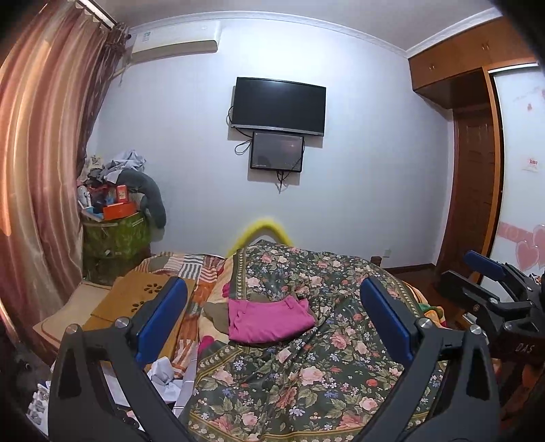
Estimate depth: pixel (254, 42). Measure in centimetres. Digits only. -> 137
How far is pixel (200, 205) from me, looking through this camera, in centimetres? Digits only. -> 165
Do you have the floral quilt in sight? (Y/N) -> Y.
